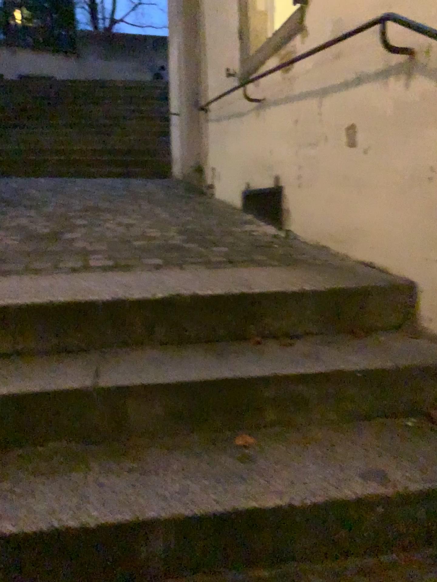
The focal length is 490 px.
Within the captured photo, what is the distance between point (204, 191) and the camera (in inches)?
171

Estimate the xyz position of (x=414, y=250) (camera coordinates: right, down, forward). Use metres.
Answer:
(0.64, -0.11, 1.59)

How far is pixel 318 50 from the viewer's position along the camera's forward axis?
86.2 inches

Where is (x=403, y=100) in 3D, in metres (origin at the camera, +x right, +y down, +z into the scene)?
(0.61, -0.61, 1.60)

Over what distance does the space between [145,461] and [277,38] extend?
2.37 meters

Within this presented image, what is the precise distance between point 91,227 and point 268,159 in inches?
43.5

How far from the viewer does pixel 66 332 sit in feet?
4.83

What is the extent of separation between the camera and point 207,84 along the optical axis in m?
4.30

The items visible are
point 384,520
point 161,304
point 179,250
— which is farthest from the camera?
point 179,250

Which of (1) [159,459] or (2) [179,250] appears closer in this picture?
(1) [159,459]

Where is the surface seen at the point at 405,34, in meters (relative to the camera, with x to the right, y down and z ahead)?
(0.60, -0.80, 1.55)

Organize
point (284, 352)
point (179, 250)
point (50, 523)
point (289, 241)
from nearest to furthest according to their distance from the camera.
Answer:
1. point (50, 523)
2. point (284, 352)
3. point (179, 250)
4. point (289, 241)

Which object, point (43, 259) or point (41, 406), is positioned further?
point (43, 259)

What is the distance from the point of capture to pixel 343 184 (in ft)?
6.68

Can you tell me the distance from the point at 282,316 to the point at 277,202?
132 cm

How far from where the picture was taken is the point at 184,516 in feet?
3.36

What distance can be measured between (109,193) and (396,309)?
3.10 meters

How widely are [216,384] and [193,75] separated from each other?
409 cm

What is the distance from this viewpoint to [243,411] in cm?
132

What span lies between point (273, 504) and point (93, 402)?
1.69 ft

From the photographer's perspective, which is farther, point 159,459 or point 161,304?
point 161,304

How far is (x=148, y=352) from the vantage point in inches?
56.5

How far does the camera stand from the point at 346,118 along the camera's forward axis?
1.98 meters
